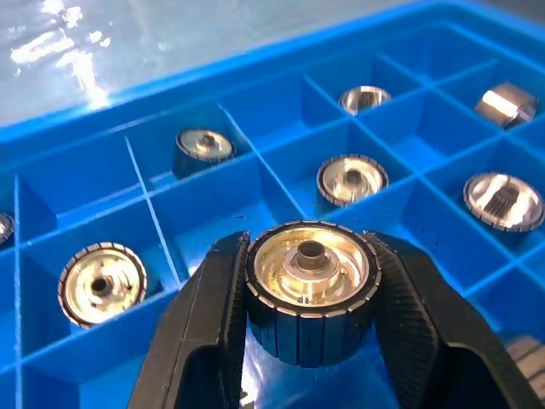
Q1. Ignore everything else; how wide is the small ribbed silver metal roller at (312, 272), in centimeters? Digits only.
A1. 2.8

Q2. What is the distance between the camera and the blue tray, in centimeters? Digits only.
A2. 17.0

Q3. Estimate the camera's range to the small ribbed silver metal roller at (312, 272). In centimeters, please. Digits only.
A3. 8.0

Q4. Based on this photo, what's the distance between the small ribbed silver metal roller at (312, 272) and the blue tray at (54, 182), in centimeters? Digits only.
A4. 15.2

